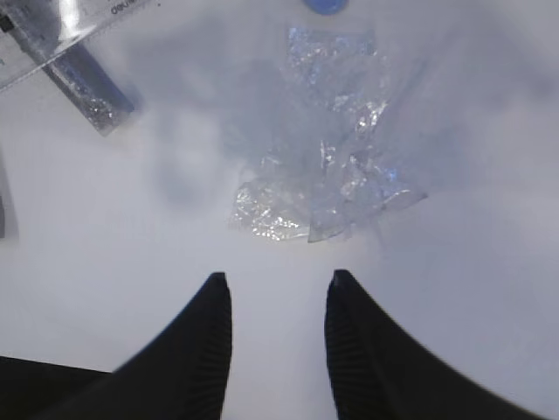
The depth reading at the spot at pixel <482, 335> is 21.7 centimetres.
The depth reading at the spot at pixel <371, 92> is 18.0 centimetres.
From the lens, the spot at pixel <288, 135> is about 18.8 centimetres away.
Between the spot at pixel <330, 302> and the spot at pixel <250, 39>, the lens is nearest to the spot at pixel <330, 302>.
